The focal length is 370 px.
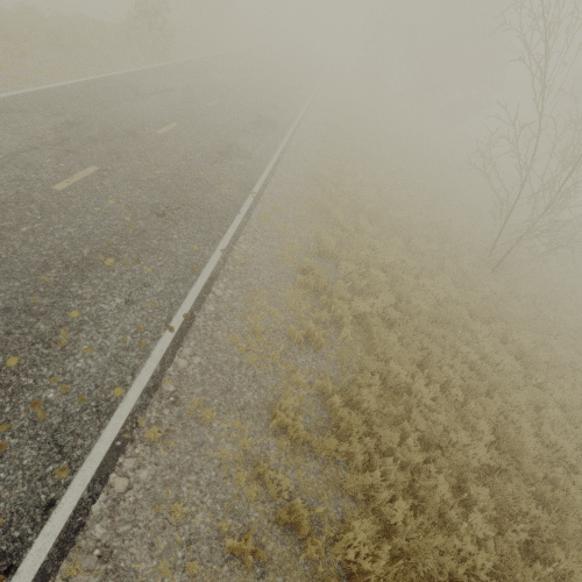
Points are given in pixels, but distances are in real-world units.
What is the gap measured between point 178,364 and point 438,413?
552cm

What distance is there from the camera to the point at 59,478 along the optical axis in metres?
4.53

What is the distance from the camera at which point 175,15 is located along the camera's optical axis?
28.9 metres

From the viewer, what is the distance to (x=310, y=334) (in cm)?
810

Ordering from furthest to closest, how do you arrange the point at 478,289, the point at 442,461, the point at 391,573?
1. the point at 478,289
2. the point at 442,461
3. the point at 391,573

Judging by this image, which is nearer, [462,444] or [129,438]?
[129,438]

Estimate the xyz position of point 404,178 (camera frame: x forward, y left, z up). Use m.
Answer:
(20.87, -6.55, 6.49)

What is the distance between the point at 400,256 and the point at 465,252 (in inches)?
174

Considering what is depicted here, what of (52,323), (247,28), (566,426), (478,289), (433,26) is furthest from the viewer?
(247,28)

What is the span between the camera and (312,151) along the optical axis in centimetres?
1824

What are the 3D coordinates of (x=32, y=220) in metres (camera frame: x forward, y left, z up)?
(7.21, 4.88, 1.35)

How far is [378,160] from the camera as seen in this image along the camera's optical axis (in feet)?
68.9

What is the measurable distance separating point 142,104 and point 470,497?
15.2 meters

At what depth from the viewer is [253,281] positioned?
29.2 feet

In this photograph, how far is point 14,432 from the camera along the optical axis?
4.66 metres

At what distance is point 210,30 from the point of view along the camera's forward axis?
30735 millimetres

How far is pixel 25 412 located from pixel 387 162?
2122cm

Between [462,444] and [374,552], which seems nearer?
[374,552]

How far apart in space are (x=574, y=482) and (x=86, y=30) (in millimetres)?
24582

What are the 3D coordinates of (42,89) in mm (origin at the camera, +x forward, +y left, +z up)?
(11637, 7671, 6285)

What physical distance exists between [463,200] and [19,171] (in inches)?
874

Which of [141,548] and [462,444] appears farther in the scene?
[462,444]

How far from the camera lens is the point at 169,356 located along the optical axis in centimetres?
639
